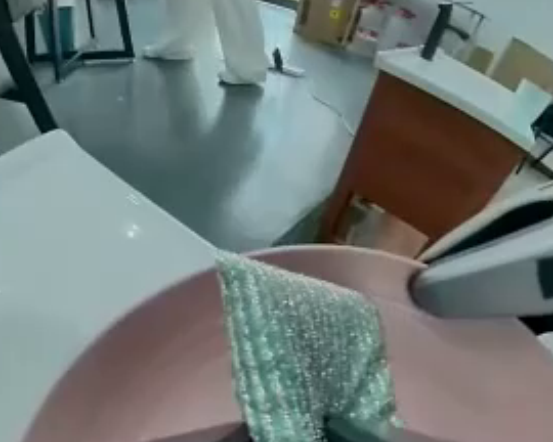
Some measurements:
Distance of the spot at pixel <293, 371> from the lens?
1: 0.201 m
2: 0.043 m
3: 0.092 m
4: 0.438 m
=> 3
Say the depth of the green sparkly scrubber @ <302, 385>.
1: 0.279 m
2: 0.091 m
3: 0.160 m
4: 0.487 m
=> 2
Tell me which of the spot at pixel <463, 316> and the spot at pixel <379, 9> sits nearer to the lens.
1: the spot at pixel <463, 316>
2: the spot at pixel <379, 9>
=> 1
